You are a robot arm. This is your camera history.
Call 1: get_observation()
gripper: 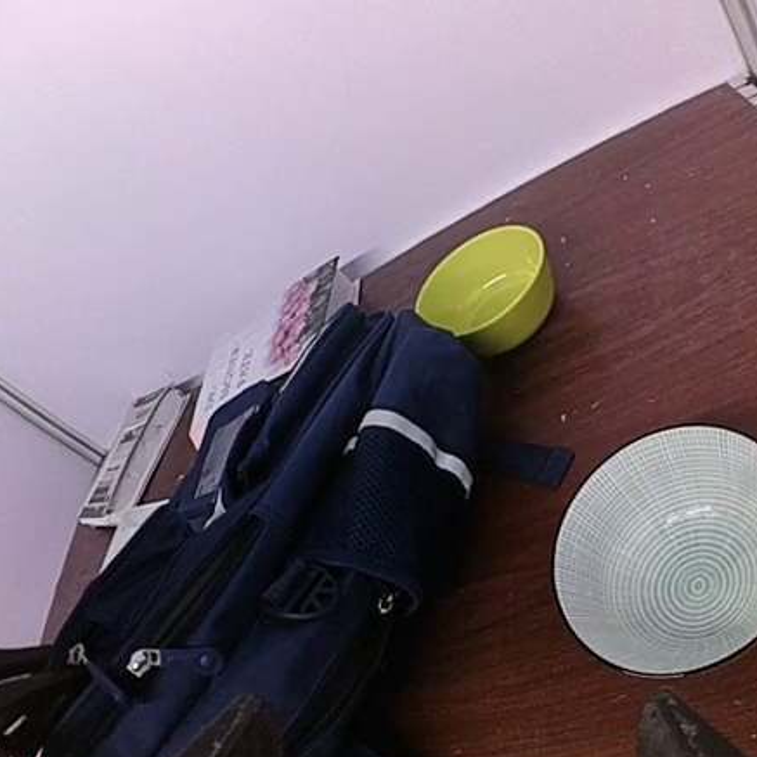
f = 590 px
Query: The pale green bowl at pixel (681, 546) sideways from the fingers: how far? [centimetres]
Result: 11.0 cm right
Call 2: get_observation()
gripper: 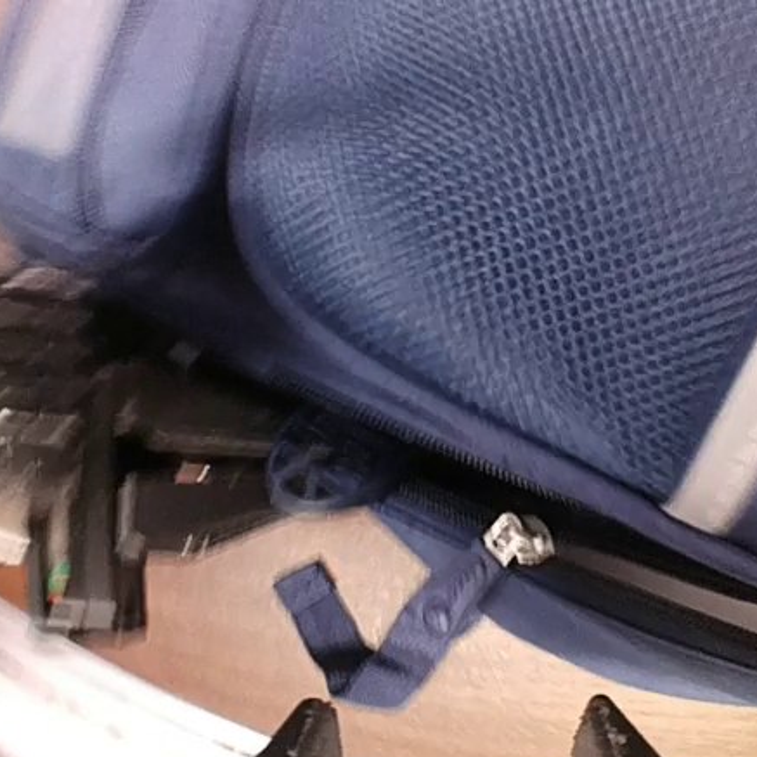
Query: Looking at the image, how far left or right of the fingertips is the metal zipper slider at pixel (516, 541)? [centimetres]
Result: 1.5 cm right
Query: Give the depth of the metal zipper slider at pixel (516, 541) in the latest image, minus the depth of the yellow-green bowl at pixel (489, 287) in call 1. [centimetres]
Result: -33.7 cm
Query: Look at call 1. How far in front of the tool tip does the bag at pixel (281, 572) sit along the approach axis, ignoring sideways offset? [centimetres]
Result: 15.7 cm
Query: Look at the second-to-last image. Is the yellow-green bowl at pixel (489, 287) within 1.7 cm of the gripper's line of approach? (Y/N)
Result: N
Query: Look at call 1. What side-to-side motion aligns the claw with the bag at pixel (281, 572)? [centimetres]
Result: 8.3 cm left
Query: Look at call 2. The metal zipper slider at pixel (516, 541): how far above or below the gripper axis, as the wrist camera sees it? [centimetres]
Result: 0.5 cm up
